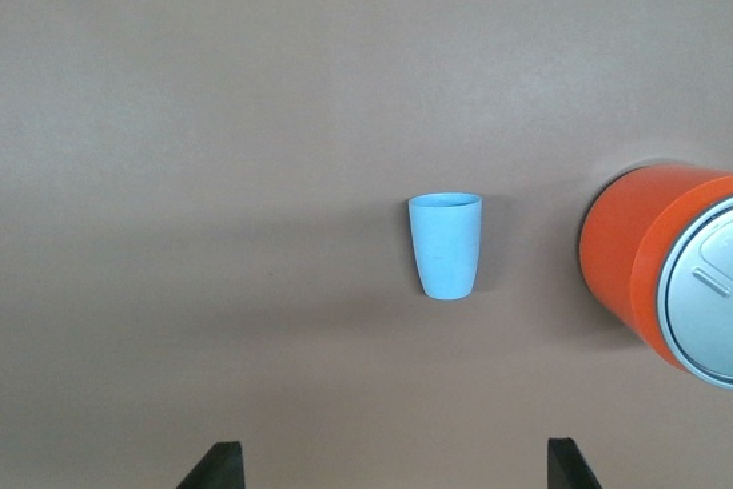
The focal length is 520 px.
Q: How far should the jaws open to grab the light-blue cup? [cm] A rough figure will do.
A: 7 cm.
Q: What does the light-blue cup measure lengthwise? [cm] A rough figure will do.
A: 12 cm.
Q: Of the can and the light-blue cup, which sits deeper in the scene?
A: The light-blue cup.
